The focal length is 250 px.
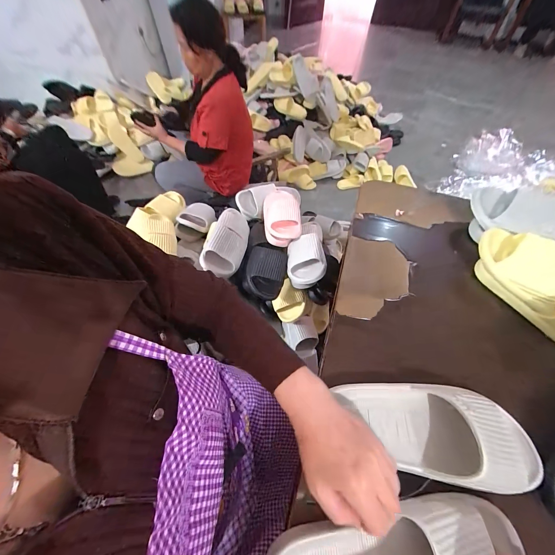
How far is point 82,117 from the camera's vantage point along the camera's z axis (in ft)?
5.528

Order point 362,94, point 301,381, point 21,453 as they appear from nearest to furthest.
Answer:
point 21,453
point 301,381
point 362,94

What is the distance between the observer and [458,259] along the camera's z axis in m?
0.500

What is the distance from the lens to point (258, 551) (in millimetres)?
419

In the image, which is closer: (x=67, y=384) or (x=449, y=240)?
(x=67, y=384)

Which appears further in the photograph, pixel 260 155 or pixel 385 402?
pixel 260 155

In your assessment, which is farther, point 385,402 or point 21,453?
point 385,402

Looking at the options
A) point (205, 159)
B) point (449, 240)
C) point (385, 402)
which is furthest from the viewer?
point (205, 159)

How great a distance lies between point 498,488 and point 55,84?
101.98 inches

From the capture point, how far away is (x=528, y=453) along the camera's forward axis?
30.0 centimetres

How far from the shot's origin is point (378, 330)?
16.22 inches

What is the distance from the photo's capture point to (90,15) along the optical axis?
1.588 m

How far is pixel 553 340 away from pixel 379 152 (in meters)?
1.922

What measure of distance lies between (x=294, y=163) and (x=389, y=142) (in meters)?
0.813

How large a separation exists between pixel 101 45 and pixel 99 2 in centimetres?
21.8

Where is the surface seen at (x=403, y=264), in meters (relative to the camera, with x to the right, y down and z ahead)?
(0.237, -0.025, 0.476)

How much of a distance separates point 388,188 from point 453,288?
0.288 m

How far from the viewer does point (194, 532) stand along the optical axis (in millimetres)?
194

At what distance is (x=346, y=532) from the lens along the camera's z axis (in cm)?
25.1

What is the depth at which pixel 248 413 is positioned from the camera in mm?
472

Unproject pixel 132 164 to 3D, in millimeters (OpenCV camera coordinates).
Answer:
(-998, -776, 1743)

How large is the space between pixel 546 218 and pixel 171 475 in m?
0.653

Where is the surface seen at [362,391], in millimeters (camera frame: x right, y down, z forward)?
(112, 150, 334)
